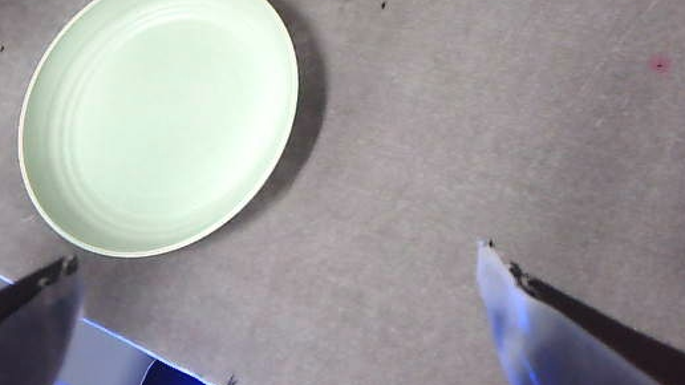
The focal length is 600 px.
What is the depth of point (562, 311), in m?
0.104
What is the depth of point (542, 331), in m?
0.108
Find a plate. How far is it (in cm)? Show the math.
Position in the image: (158, 112)
Endpoints: (48, 222), (267, 3)
Apparent size = sqrt((267 - 48)^2 + (222 - 3)^2) = 310 px
True size: about 19.4 cm
Distance = focal length * true size / apparent size = 600 * 19.4 / 310 = 37.5 cm
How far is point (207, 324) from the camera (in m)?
0.352
